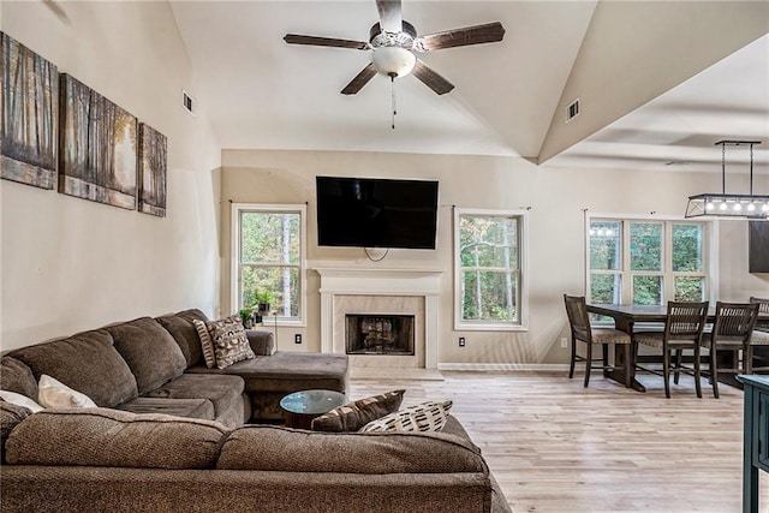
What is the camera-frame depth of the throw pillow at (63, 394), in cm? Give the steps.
Edges: (40, 377), (97, 407)
Real size parallel to the image plane ≈ 28.7 cm
Size in pixels = √((97 - 40)² + (407 - 377)²) = 64 px
Focal length ≈ 430 px
Distance = focal length · real size / size in pixels = 430 · 28.7 / 64 = 192.8 cm
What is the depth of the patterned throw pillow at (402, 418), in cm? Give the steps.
Edges: (360, 428), (447, 422)
Real size parallel to the image plane ≈ 32.4 cm
Size in pixels = √((447 - 360)² + (428 - 422)²) = 87 px
Distance = focal length · real size / size in pixels = 430 · 32.4 / 87 = 160.1 cm
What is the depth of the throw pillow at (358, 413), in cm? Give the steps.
Edges: (311, 429), (404, 394)
Real size parallel to the image plane ≈ 36.9 cm
Size in pixels = √((404 - 311)² + (429 - 394)²) = 99 px
Distance = focal length · real size / size in pixels = 430 · 36.9 / 99 = 160.3 cm
